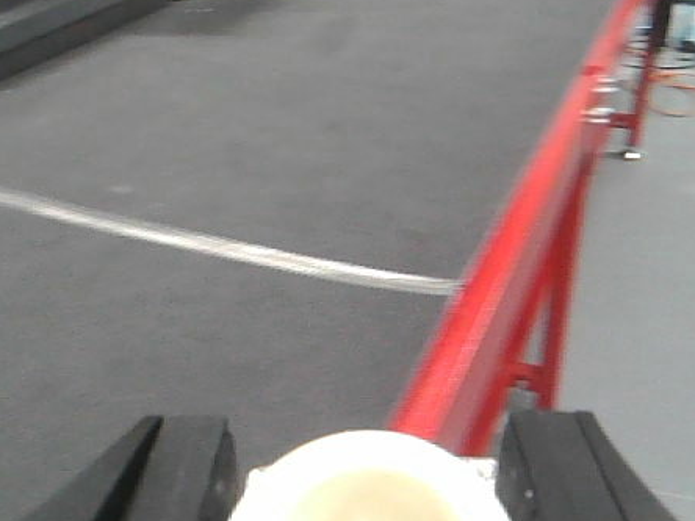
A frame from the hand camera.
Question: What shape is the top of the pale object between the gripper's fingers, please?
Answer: Rounded

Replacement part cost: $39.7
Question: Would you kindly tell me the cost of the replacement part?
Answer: $39.7

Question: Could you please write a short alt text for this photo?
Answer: A gripper holds a round, pale object beside a long red rail and a dark grey surface with a white line.

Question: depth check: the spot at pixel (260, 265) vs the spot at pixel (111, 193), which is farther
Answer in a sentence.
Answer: Comparing how far the spot at pixel (260, 265) and the spot at pixel (111, 193) are from the camera, the farther is the spot at pixel (111, 193).

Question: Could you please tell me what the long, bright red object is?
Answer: A red metal rail or beam

